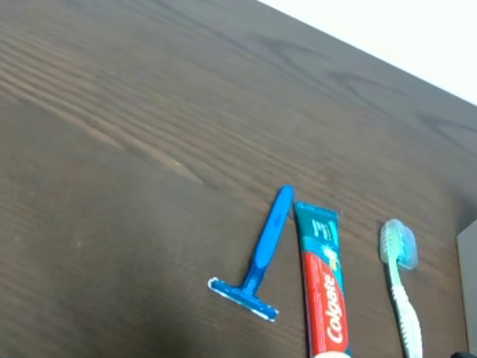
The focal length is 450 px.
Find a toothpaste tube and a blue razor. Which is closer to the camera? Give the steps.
Toothpaste tube: pixel (317, 220), depth ≈ 31.6 cm
Blue razor: pixel (240, 295), depth ≈ 26.1 cm
Comparison: 26.1 < 31.6
Closer: blue razor
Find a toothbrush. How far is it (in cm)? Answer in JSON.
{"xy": [399, 254], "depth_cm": 32.4}
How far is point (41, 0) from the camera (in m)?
0.395
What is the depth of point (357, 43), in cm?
56.5
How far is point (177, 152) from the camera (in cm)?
32.8
